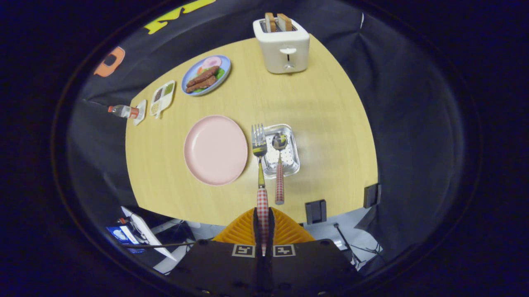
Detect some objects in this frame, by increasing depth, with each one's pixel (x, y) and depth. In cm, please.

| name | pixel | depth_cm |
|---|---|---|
| silver metal tray | [290, 161] | 32.8 |
| brown sausage | [205, 75] | 33.1 |
| brown sausage | [212, 79] | 33.5 |
| blue plate | [225, 65] | 35.1 |
| pink plate | [215, 152] | 35.5 |

